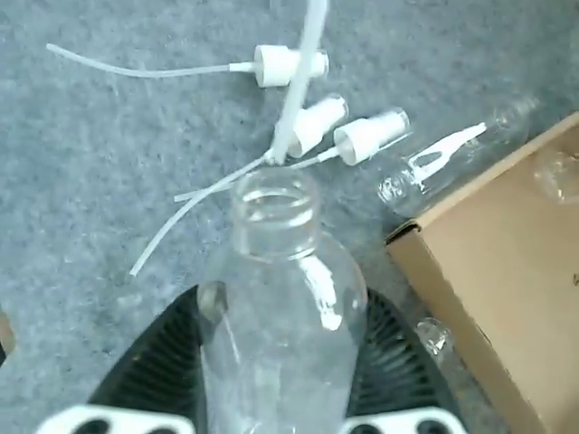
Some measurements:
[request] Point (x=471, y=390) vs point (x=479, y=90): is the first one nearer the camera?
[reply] yep
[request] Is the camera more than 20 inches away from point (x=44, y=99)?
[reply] nope
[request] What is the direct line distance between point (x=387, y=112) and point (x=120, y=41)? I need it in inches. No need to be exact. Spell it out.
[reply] six inches
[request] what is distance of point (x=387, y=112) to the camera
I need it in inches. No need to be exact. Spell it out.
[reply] ten inches
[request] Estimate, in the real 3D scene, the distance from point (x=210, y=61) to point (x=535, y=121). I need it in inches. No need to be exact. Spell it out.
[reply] eight inches
